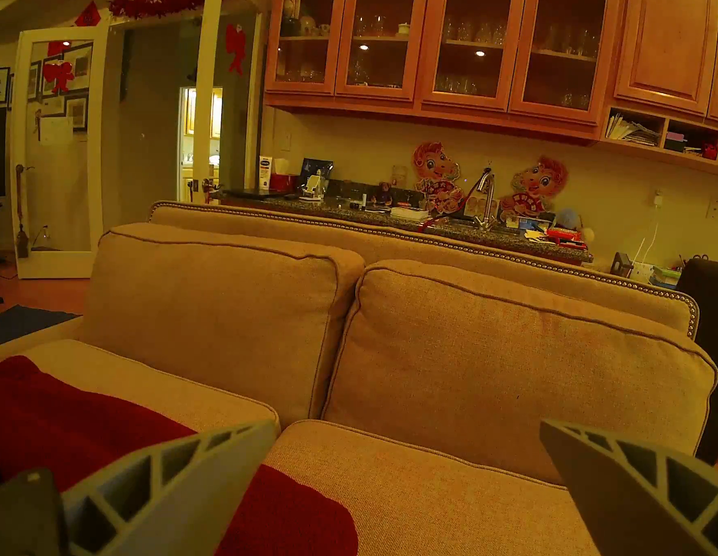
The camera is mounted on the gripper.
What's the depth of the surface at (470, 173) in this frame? 213.5 cm
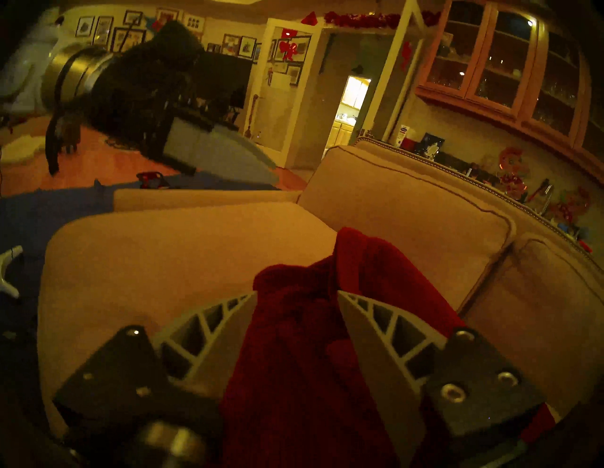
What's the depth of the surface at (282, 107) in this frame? 332.7 cm
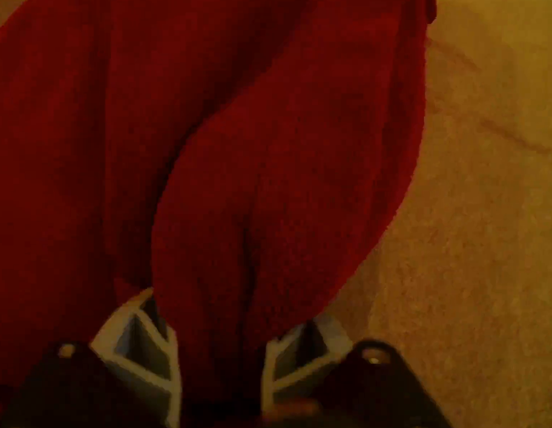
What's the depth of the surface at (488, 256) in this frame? 13.7 cm
